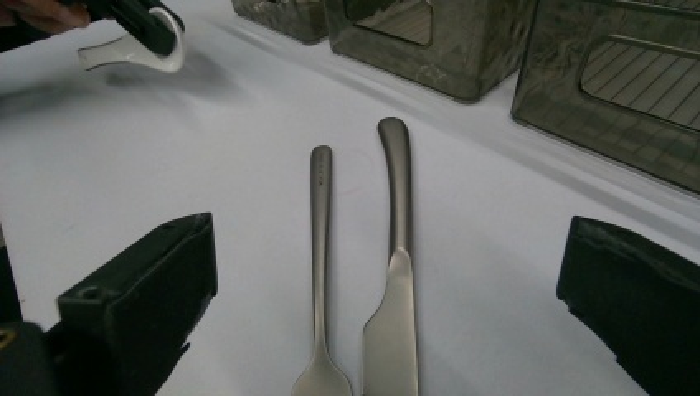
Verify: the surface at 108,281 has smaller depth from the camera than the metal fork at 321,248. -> Yes
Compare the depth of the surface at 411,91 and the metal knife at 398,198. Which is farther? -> The surface at 411,91
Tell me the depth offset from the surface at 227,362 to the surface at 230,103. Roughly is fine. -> 0.14m
